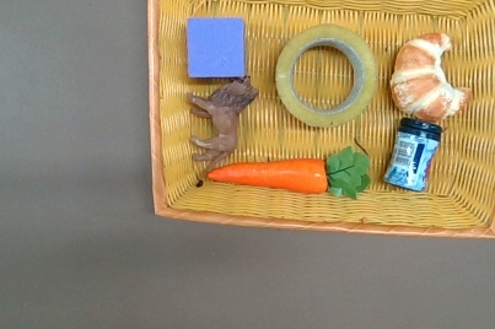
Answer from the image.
**Question:** Suppose the length of the basket at [389, 1] minus the length of the tape came out below zero. Must something have gone wrong?
**Answer:** yes

**Question:** If a list named the basket at [389, 1] as the bulky one and the tape as the compact one, would the list contain an error?
**Answer:** no

**Question:** After img = np.flipud(img), which side of the tape is the croissant on, right or left?
**Answer:** right

**Question:** If the image were mirrored left-to-right, which side would the tape be on relative to the croissant, right or left?
**Answer:** right

**Question:** A hand reaching in from which edge of the photo is more likely to knock the basket at [389, 1], right or left?
**Answer:** right

